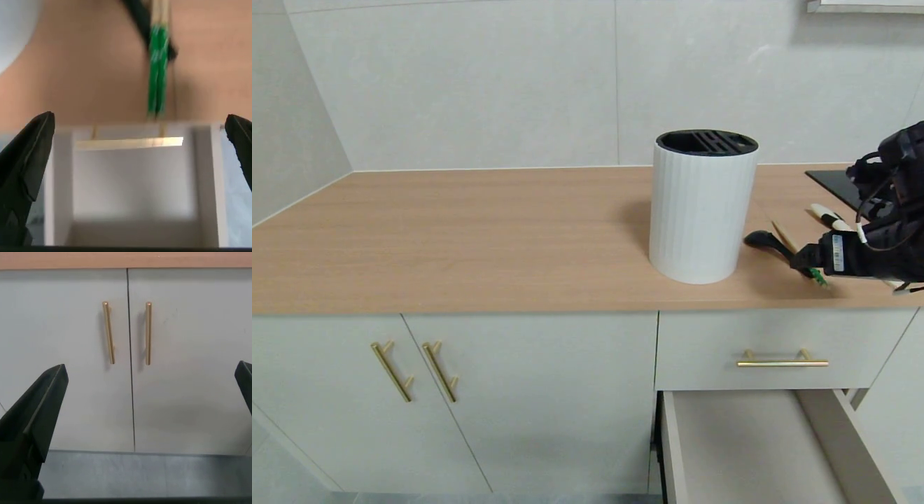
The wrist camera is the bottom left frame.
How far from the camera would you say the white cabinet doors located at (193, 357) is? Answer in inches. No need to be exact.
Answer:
approximately 18 inches
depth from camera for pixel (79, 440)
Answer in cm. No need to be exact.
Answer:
approximately 72 centimeters
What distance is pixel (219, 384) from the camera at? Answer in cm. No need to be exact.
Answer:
approximately 52 centimeters
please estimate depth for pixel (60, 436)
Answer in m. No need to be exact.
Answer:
approximately 0.72 meters
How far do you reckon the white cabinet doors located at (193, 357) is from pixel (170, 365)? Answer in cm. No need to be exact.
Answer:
approximately 5 centimeters
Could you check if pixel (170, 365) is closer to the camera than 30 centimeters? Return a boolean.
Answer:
false
